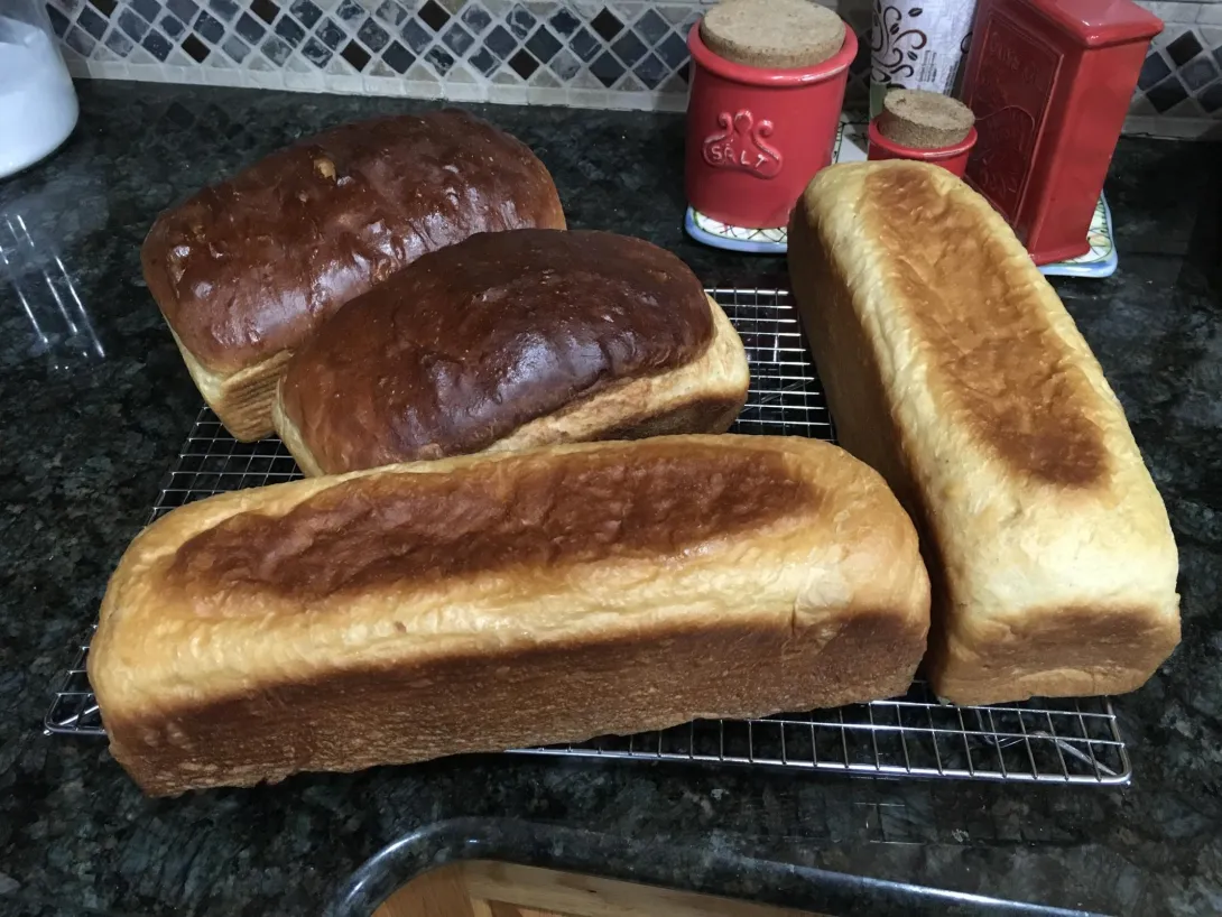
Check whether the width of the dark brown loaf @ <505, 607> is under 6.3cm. no
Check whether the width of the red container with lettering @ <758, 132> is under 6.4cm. no
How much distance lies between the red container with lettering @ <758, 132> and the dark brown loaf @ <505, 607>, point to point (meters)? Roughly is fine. 0.36m
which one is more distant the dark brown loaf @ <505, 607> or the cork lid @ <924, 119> the cork lid
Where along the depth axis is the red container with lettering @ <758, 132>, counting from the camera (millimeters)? 759mm
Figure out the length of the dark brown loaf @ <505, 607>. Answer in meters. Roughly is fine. 0.34m
